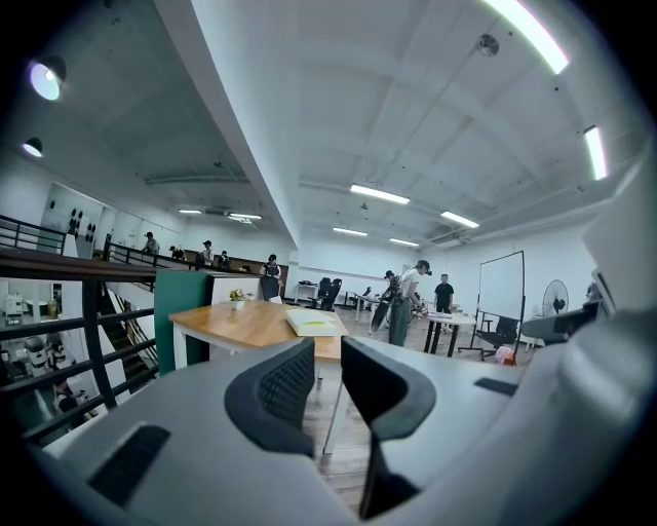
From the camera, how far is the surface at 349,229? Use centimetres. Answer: 529.5 cm
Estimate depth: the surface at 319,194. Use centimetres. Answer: 419.3 cm
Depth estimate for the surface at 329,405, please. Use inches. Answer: 41.6 in
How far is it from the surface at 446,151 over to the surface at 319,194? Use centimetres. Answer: 321.4 cm
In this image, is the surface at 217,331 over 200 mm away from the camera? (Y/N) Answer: Y
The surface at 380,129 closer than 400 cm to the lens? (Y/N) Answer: Y
